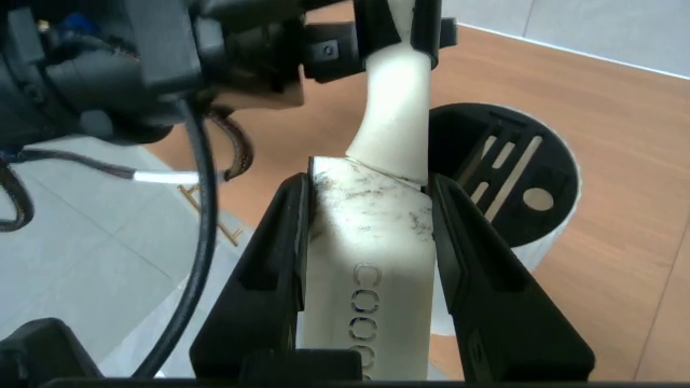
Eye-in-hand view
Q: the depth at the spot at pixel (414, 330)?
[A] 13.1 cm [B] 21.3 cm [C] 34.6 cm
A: A
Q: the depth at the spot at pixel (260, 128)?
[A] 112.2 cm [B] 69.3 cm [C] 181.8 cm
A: B
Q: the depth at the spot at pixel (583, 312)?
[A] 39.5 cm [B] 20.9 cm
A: A
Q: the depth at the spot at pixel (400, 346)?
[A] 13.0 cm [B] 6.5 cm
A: A
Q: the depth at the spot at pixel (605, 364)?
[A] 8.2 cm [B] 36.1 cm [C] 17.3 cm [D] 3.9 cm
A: B
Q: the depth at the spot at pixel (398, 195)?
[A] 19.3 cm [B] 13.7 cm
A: B
